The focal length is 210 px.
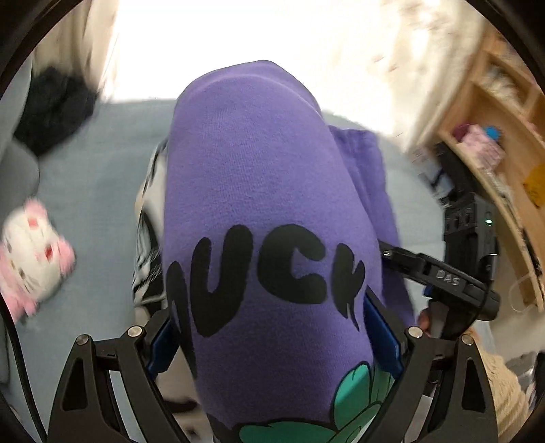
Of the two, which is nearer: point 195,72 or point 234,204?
point 234,204

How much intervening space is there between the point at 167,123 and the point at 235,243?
0.651 meters

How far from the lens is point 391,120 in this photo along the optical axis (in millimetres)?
893

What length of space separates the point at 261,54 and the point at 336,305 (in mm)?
900

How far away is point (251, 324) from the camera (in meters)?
0.065

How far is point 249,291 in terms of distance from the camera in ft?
0.224

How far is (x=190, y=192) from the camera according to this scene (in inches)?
3.40

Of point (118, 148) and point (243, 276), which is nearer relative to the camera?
point (243, 276)

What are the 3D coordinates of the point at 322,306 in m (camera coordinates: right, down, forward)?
(0.018, 0.026, 0.069)

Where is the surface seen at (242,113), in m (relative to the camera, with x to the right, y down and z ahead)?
(-0.014, -0.060, 0.093)

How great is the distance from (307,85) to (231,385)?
1.009m

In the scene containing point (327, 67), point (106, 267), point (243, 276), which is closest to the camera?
point (243, 276)

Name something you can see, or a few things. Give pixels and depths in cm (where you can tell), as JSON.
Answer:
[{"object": "bed", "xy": [103, 190], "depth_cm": 34.9}, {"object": "wooden shelf", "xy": [493, 143]}]

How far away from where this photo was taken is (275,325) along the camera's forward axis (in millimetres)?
64

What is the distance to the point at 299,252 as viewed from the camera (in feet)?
0.237

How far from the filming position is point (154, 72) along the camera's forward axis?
0.531 meters

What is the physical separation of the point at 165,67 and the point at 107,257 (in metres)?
0.717

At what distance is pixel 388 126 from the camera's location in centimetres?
94.5
